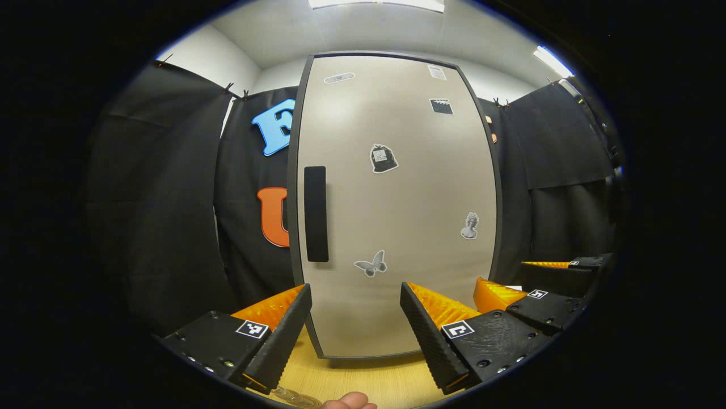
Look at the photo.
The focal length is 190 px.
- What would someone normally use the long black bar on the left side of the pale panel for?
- Pulling the door open
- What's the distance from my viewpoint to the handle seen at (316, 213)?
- 24.2 cm
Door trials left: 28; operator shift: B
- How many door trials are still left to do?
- 28 trials
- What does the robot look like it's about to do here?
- It seems to be approaching a door-like panel, perhaps to open it.
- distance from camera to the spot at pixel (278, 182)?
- 71.1 cm
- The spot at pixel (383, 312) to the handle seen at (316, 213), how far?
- 21.5 cm
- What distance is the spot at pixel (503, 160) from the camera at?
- 69.7 cm
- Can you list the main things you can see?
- Pale door-like panel, stickers, black handle, black curtains, colourful letters, orange and black grippers, ceiling lights, fingertips
